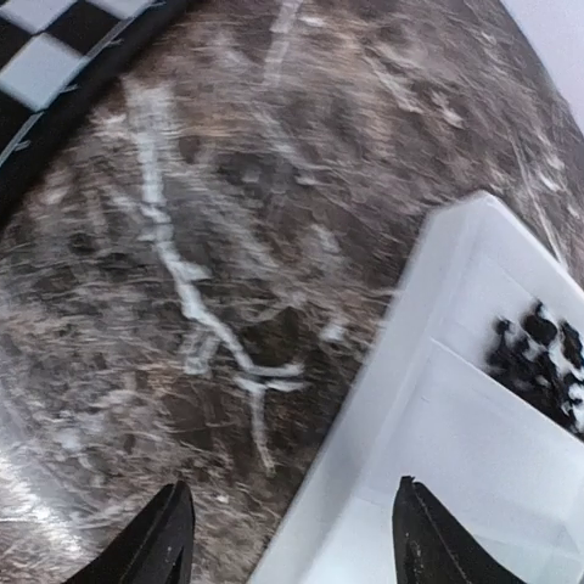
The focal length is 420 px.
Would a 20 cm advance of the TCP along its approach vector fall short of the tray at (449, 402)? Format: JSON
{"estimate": false}
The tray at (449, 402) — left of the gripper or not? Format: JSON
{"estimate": false}
